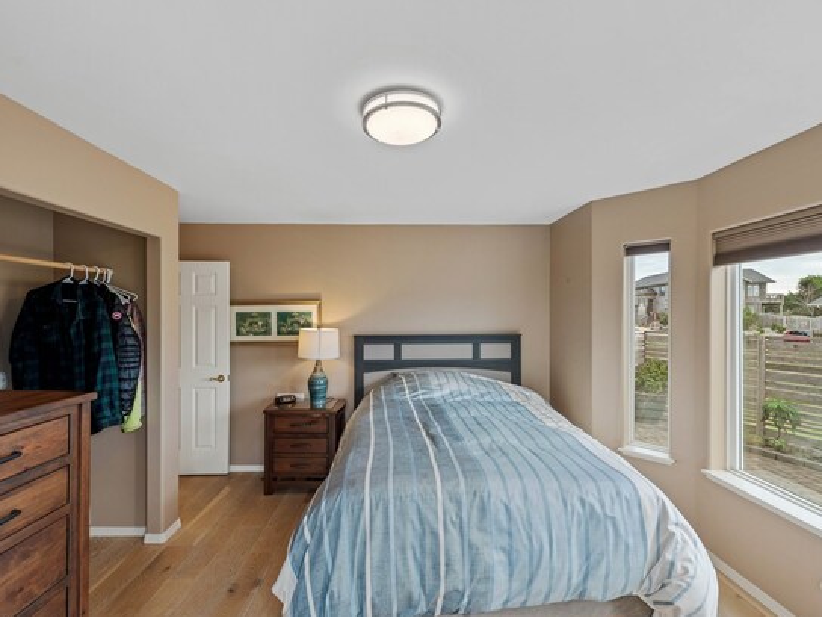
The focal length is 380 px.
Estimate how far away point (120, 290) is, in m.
2.439
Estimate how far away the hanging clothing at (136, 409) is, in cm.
238.7
